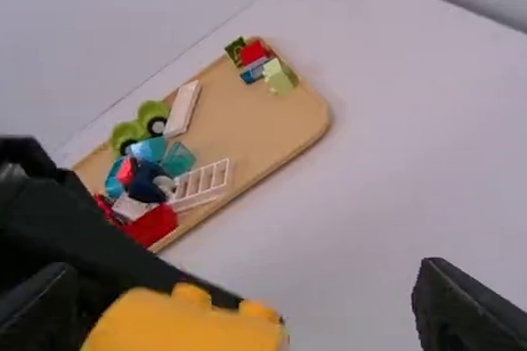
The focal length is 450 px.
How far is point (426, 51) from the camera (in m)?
0.46
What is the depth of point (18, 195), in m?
0.12
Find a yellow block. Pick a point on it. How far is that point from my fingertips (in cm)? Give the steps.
Where the fingertips would meet: at (248, 285), depth ≈ 9.5 cm
Yellow block: at (181, 344), depth ≈ 7.6 cm
Forward = object depth - fingertip depth = 7.6 - 9.5 = -1.9 cm
Right of the fingertips ≈ -1.2 cm
Down from the fingertips ≈ 0.3 cm
Straight-line distance = √(forward² + right² + down²) = √((-1.9)² + (-1.2)² + 0.3²) = 2.3 cm
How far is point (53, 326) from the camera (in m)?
0.08
